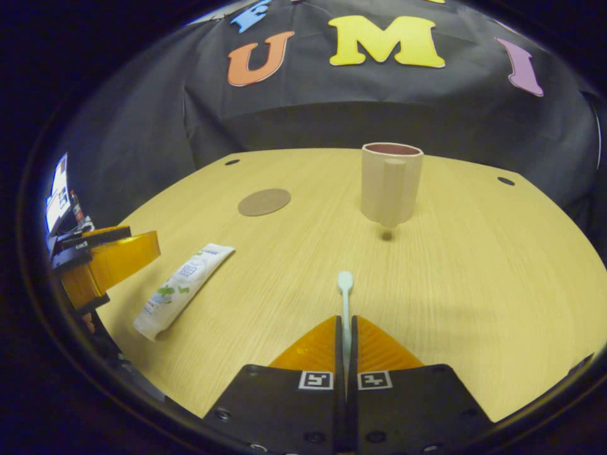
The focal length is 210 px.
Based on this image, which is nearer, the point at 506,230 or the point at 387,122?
the point at 506,230

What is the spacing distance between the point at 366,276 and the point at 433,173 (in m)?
0.348

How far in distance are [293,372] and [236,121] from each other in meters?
0.869

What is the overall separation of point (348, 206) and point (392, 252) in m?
0.117

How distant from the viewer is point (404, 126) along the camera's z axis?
474mm

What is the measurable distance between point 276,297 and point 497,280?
0.774 feet

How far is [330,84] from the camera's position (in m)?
0.480

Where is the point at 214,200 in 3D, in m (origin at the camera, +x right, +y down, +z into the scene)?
(-0.190, -0.065, 0.396)

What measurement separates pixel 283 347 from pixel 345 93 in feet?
2.221

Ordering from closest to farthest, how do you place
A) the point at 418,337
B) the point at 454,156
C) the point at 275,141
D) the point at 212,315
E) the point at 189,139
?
the point at 418,337 < the point at 212,315 < the point at 454,156 < the point at 275,141 < the point at 189,139

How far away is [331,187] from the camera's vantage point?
0.356 m

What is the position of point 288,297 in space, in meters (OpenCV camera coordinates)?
(-0.016, 0.074, 0.181)

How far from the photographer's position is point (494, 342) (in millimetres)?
85

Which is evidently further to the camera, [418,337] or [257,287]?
[257,287]

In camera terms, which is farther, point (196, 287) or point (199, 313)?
point (196, 287)

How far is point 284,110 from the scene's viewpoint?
1.920 feet

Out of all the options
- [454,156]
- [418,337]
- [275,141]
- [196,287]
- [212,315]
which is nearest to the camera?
[418,337]

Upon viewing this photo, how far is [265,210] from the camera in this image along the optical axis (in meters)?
0.319

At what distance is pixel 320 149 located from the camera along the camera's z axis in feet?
1.977

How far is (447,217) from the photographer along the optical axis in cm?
23.7

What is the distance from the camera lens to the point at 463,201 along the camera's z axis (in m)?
0.264

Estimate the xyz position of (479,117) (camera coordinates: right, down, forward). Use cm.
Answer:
(48.2, -38.6, 33.2)

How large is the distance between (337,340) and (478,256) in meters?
0.200
